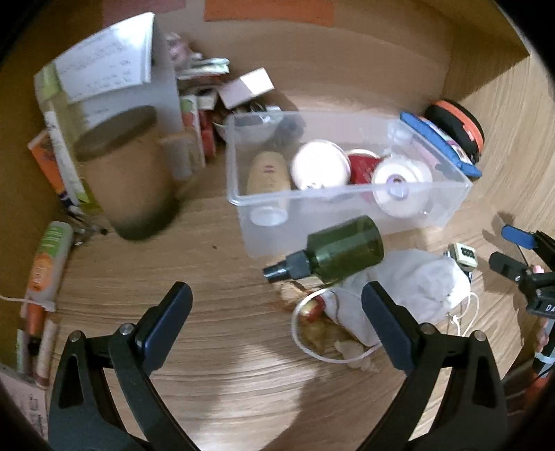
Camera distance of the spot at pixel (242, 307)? I'd say 15.6 centimetres.
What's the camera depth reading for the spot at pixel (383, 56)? Roughly 27.3 centimetres from the viewpoint.
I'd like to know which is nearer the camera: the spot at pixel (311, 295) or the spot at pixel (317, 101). The nearer one is the spot at pixel (311, 295).
